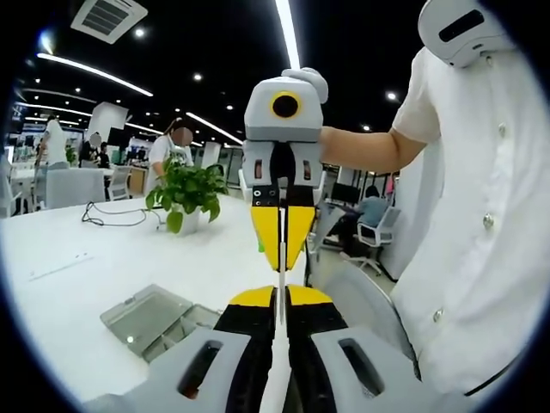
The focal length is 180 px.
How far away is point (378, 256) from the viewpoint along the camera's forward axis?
2528mm

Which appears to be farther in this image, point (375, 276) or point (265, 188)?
point (375, 276)

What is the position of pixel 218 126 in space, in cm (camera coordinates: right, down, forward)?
(-180.6, -238.4, 487.2)

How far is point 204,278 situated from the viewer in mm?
427

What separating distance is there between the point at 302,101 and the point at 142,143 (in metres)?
6.332

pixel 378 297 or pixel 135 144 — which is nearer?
pixel 378 297

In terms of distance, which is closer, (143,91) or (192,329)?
(192,329)

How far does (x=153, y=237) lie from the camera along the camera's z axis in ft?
1.830

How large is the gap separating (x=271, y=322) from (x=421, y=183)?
2581mm

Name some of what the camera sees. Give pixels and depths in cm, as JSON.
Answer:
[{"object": "potted plant", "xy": [185, 194], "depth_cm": 62.1}]

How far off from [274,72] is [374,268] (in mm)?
3730

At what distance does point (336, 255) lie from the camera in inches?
106.60

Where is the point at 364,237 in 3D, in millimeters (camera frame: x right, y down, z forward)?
(1175, 443, 2256)

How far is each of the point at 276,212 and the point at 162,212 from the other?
969mm

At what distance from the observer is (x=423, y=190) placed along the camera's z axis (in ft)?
5.852

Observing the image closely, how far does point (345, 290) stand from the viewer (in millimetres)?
307

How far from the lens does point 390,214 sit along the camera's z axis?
2.052 meters

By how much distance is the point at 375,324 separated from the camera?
7.72 inches
